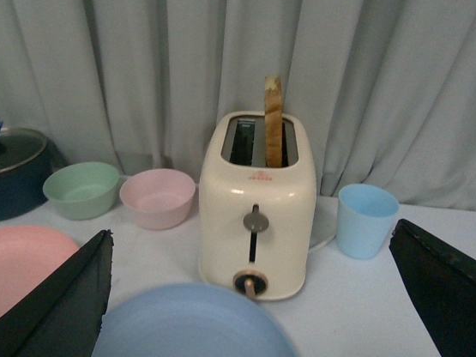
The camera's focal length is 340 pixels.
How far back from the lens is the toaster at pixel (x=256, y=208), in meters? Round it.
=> Approx. 0.33 m
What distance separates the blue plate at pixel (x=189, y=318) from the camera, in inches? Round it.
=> Approx. 15 in
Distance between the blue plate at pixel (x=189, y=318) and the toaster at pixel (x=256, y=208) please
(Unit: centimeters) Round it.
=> Approx. 15 cm
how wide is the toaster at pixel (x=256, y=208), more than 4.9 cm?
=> Yes
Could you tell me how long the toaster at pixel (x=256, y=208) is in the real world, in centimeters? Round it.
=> Approx. 25 cm
